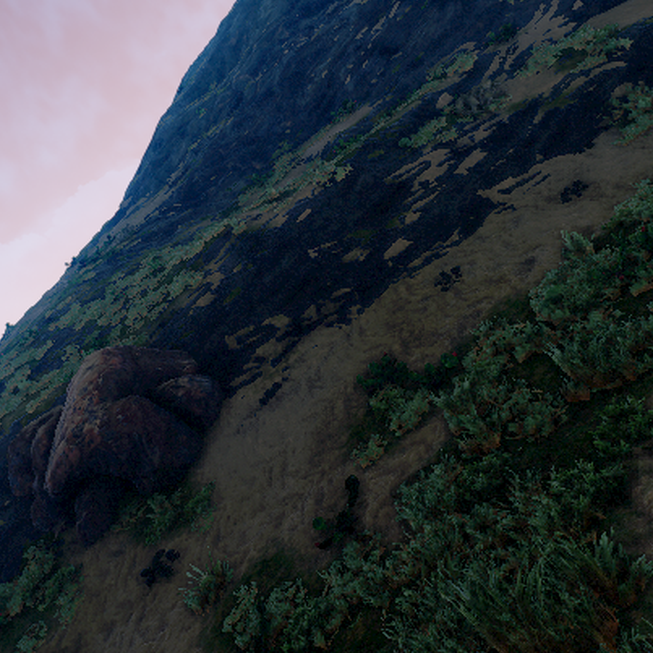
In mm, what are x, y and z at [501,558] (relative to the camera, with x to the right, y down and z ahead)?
(1175, 1559, 3909)

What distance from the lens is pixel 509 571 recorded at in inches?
146

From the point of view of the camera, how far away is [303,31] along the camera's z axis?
28.9m

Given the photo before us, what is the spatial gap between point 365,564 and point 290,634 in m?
0.92

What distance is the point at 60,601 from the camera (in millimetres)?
9179

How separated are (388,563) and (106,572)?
6.55m

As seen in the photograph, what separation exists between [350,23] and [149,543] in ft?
83.3

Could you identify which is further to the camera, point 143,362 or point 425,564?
point 143,362

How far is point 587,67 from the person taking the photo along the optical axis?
12042 millimetres

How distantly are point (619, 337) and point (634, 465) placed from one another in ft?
6.45

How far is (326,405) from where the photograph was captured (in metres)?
8.96

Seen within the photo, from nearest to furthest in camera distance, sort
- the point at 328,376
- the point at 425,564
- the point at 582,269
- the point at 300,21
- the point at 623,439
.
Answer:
1. the point at 623,439
2. the point at 425,564
3. the point at 582,269
4. the point at 328,376
5. the point at 300,21

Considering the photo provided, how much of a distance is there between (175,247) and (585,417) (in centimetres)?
1890

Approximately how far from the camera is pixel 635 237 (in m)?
6.89

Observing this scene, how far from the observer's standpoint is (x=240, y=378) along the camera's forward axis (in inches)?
447

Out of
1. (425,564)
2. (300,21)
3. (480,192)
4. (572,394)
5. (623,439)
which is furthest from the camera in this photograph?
(300,21)

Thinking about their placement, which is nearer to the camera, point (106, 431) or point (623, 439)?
point (623, 439)

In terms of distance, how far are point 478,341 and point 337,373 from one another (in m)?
2.95

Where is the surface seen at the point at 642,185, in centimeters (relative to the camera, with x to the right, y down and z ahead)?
(474, -219, 811)

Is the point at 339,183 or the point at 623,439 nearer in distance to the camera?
the point at 623,439

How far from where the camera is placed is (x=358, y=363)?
372 inches

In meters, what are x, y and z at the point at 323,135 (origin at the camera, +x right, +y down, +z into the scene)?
(-0.20, -8.15, 21.21)

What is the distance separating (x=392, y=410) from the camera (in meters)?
7.51
